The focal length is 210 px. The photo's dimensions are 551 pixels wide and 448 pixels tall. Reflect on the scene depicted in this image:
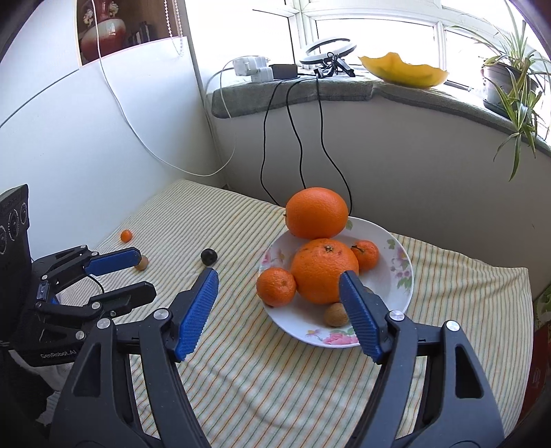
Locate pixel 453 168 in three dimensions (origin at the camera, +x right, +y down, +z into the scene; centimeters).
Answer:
(32.9, -9.3, 28.4)

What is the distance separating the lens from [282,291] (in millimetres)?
189

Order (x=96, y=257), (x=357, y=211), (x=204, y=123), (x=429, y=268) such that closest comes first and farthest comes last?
(x=96, y=257), (x=429, y=268), (x=357, y=211), (x=204, y=123)

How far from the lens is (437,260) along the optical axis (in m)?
0.225

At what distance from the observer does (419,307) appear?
0.628 feet

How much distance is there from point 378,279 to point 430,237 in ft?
0.952

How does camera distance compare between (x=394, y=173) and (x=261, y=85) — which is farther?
(x=261, y=85)

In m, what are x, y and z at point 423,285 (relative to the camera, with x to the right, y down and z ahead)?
(0.185, 0.084, 0.210)

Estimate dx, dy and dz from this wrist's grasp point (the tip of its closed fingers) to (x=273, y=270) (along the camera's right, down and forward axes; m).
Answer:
(-0.004, 0.013, 0.070)

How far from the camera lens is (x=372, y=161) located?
0.381 meters

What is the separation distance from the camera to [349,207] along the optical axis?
1.599 ft

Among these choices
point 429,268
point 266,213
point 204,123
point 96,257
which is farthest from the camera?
point 204,123

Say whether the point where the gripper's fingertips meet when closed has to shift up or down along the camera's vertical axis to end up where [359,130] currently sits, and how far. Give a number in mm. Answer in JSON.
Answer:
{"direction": "up", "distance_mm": 203}

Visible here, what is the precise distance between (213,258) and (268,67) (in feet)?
1.401

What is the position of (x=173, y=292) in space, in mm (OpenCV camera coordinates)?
(-146, 105, 262)

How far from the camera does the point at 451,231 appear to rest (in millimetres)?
350

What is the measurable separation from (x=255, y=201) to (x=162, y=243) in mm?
190

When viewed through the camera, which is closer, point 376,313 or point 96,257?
point 376,313

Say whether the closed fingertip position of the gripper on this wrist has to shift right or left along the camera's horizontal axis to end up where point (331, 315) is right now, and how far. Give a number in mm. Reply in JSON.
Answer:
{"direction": "right", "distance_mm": 52}

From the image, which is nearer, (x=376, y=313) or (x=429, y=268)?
(x=376, y=313)

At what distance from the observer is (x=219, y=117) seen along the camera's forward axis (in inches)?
20.15

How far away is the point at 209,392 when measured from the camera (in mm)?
156

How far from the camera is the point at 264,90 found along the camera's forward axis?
15.98 inches

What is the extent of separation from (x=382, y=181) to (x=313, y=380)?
0.378 metres

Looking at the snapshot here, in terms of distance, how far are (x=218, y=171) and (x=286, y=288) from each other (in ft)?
1.766

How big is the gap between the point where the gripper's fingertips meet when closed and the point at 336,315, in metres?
0.098

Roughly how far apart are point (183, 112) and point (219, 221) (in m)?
0.356
